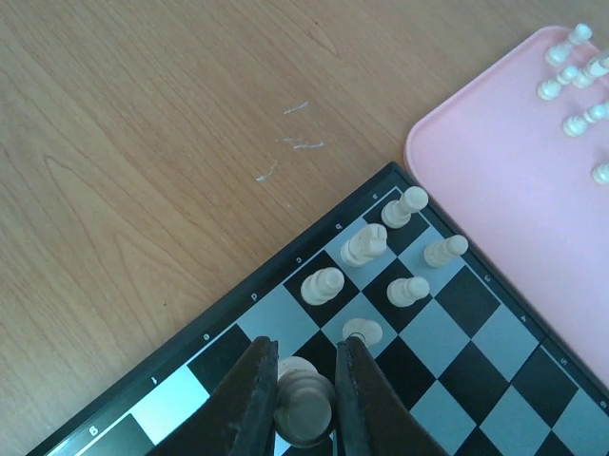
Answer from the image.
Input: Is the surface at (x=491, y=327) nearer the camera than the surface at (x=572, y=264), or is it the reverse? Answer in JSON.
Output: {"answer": "surface at (x=491, y=327)"}
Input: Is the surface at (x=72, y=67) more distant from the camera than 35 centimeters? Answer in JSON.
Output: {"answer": false}
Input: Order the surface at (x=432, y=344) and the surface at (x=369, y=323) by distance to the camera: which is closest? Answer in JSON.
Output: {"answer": "surface at (x=369, y=323)"}
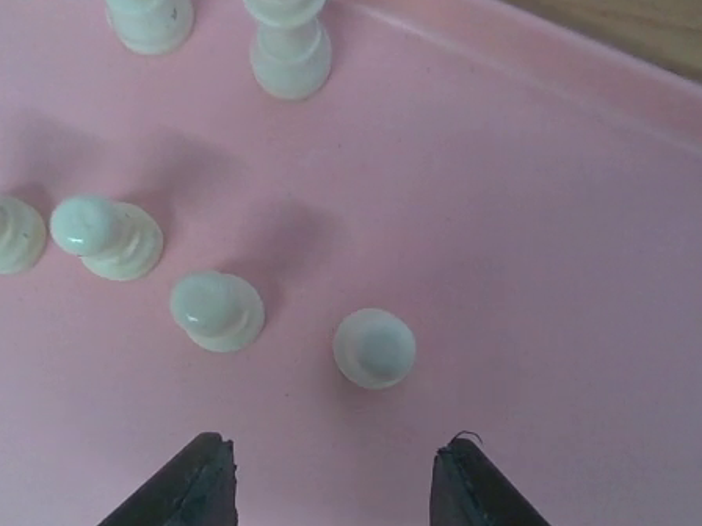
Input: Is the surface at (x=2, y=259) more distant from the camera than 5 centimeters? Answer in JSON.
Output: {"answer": true}
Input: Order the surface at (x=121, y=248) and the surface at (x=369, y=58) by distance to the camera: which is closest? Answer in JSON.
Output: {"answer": "surface at (x=121, y=248)"}
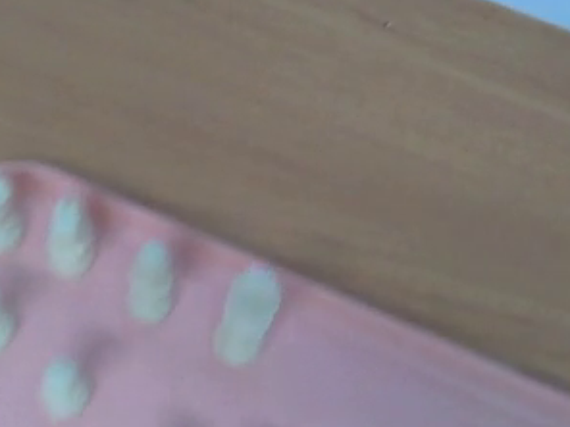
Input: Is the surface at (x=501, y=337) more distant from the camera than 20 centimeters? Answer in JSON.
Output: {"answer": true}
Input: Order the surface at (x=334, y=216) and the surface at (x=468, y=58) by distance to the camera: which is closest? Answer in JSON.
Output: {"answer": "surface at (x=334, y=216)"}
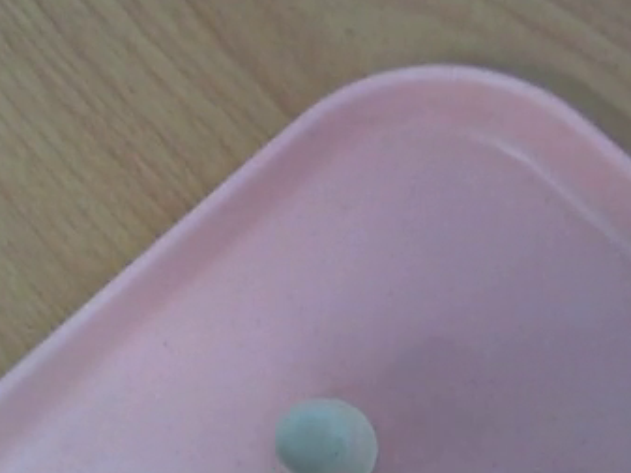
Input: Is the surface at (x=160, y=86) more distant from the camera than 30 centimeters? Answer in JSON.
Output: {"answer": false}
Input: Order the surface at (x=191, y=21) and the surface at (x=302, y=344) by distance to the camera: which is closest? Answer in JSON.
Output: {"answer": "surface at (x=302, y=344)"}
